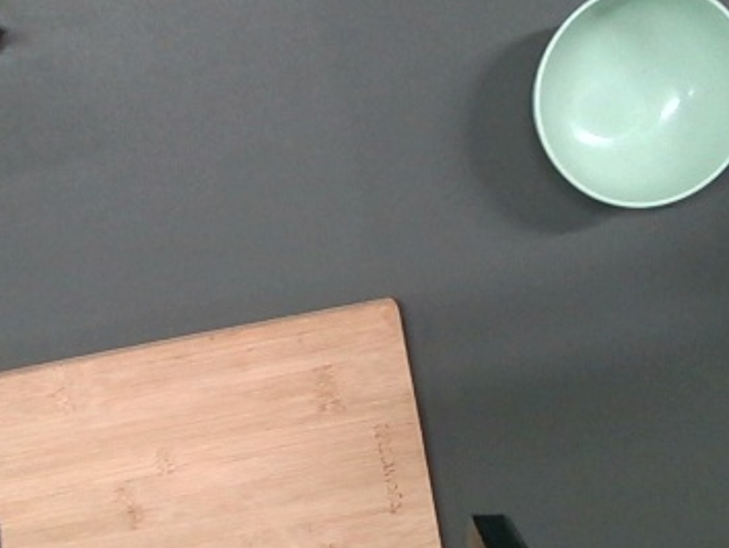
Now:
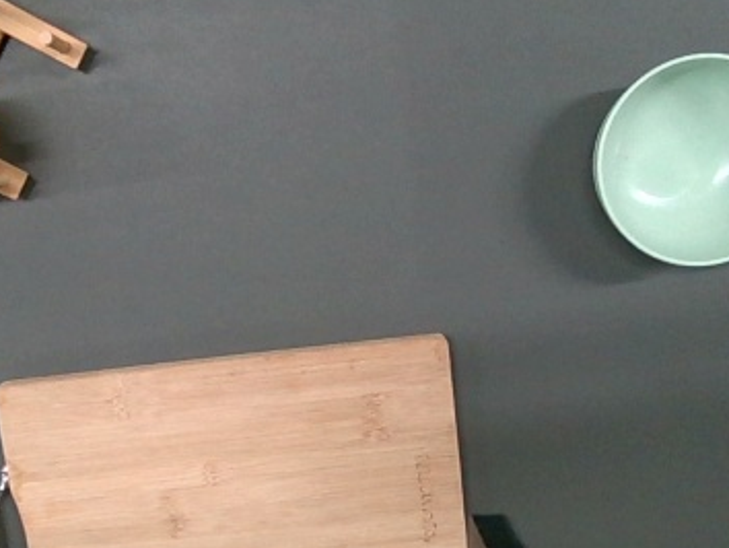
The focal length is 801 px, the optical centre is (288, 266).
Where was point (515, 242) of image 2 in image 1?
[461, 196]
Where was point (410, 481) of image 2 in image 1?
[371, 452]
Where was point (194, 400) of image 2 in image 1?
[140, 387]
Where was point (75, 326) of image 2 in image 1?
[10, 321]
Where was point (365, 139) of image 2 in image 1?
[294, 100]
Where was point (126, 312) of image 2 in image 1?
[62, 301]
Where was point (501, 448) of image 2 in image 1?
[463, 410]
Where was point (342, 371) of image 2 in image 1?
[291, 345]
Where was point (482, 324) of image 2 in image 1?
[433, 284]
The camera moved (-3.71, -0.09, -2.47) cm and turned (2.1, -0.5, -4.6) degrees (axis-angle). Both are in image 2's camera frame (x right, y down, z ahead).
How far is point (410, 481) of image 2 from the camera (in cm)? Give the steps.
In image 1: (371, 452)
Lens distortion: small
With the camera's turn undone = (371, 452) rotated by (-2.1, 0.5, 4.6) degrees = (362, 490)
Disparity in x = 362 − 410 = -48 px
Pixels from centre = 362 − 288 = 74 px
Depth = (focal length × move right − pixels from centre × move ahead) ÷ disparity = (801 × (-3.71) − 74 × (-2.47)) ÷ (-48) = (-2971.71 − (-182.78)) ÷ (-48) = -2788.93 ÷ (-48) = 58.1 cm
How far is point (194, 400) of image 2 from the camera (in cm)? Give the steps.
In image 1: (140, 387)
Lens distortion: small
With the camera's turn undone = (140, 387) rotated by (-2.1, 0.5, 4.6) degrees = (136, 405)
Disparity in x = 136 − 194 = -58 px
Pixels from centre = 136 − 288 = -152 px
Depth = (focal length × move right − pixels from centre × move ahead) ÷ disparity = (801 × (-3.71) − (-152) × (-2.47)) ÷ (-58) = (-2971.71 − 375.44) ÷ (-58) = -3347.15 ÷ (-58) = 57.7 cm
